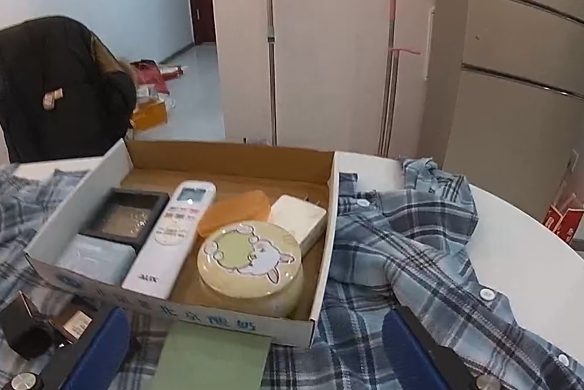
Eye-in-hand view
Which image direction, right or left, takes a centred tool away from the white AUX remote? Right
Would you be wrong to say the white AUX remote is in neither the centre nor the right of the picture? No
